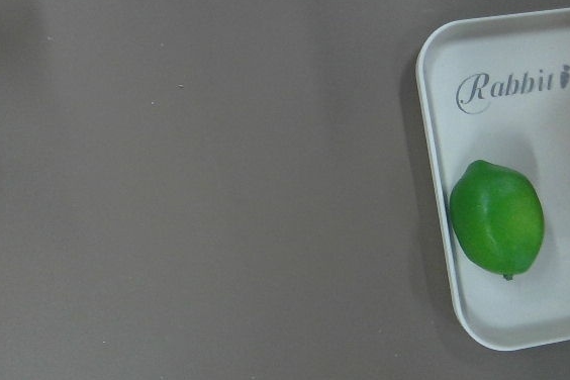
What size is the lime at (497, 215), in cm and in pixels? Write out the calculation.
Real size ≈ 6.2 cm
Edge pixels: (474, 263), (519, 172)
Apparent size = √((519 − 474)² + (263 − 172)²) = 102 px
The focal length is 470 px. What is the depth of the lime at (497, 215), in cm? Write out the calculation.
Distance = focal length × real size / apparent size = 470 × 6.2 / 102 = 28.6 cm
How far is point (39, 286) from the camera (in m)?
0.305
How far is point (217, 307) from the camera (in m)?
0.312
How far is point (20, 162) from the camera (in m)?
0.306
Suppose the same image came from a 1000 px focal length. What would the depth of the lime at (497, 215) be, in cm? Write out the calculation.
Distance = focal length × real size / apparent size = 1000 × 6.2 / 102 = 60.8 cm
